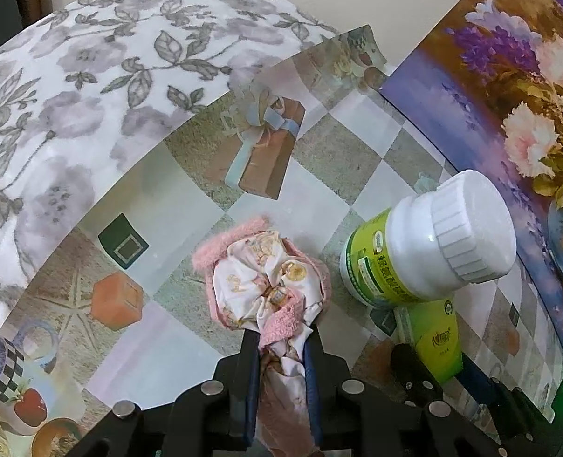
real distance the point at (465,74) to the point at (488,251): 22.3cm.
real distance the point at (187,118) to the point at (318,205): 11.4cm.
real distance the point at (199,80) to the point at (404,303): 22.1cm.
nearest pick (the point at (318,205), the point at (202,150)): The point at (202,150).
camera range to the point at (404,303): 14.5cm.
